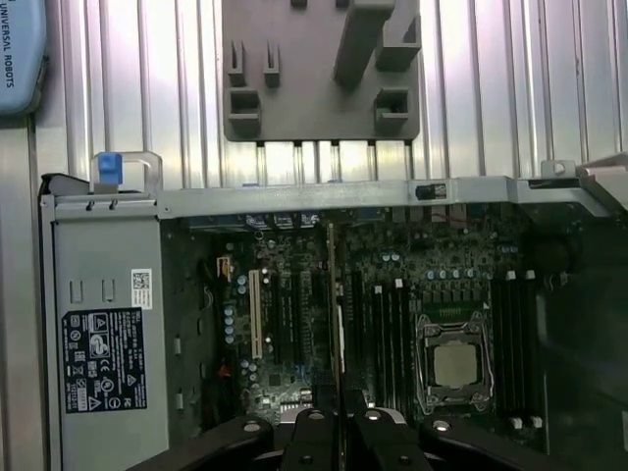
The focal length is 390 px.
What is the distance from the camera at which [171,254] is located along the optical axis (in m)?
0.264

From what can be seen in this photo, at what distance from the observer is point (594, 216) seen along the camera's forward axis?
272mm

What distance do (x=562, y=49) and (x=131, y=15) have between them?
1.556ft

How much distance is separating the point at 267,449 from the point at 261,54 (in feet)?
1.297

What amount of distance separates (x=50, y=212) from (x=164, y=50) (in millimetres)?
255

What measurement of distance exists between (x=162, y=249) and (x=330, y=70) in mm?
272

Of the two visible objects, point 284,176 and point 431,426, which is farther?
point 284,176

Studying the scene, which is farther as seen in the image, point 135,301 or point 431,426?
point 135,301

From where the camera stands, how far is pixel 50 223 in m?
0.238

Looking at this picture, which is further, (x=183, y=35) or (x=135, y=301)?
(x=183, y=35)

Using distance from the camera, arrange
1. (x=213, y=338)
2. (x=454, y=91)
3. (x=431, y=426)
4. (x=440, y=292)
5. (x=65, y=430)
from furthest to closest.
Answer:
1. (x=454, y=91)
2. (x=440, y=292)
3. (x=213, y=338)
4. (x=65, y=430)
5. (x=431, y=426)

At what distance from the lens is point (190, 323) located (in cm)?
30.9

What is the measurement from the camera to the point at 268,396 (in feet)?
1.277

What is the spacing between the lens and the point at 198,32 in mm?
415

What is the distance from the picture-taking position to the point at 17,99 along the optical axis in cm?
36.7

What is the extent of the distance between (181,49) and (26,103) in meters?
0.159

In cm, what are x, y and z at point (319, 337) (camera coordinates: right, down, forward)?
(0.6, 9.8, 39.2)

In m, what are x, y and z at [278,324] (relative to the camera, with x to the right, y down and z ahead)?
(-0.036, 0.084, 0.388)

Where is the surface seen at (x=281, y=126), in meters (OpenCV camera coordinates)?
(-0.035, -0.121, 0.410)

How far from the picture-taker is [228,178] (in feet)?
1.350

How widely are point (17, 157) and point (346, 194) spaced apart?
373 mm

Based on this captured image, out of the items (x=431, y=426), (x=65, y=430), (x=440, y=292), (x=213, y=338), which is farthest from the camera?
(x=440, y=292)

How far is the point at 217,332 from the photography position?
1.253 feet
